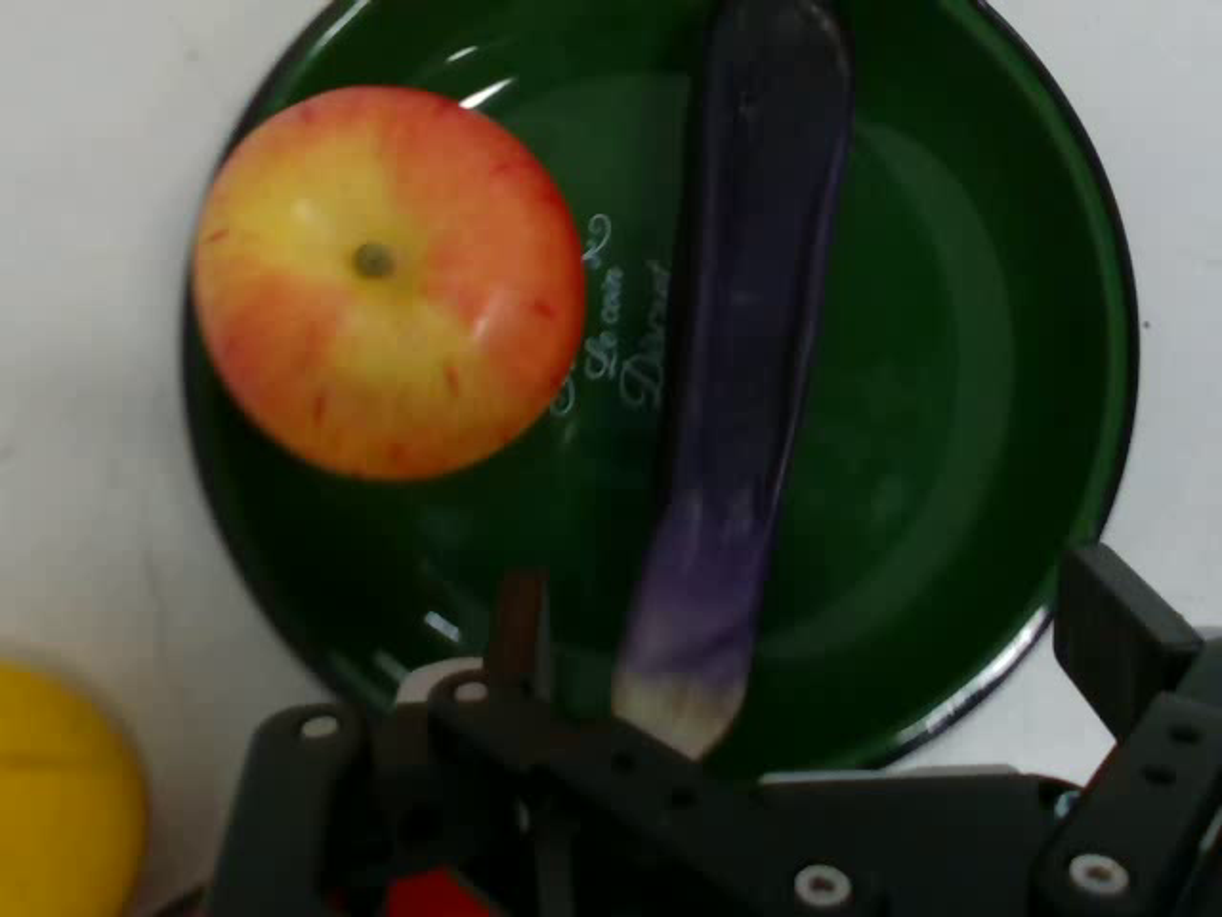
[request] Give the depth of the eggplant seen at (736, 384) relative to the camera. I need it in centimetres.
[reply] about 26.6 cm
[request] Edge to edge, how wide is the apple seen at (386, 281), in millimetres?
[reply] about 83 mm
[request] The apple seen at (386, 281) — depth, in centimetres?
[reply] about 24.0 cm
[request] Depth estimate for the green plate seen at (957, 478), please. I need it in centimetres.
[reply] about 29.5 cm
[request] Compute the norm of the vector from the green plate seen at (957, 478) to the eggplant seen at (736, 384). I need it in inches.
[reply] about 2.7 in
